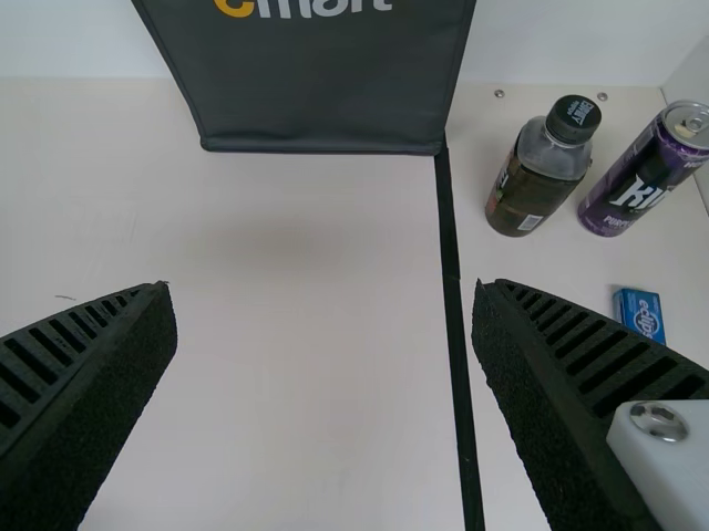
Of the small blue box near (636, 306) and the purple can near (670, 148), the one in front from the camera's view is the purple can.
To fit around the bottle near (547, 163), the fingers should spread 6.6 centimeters.
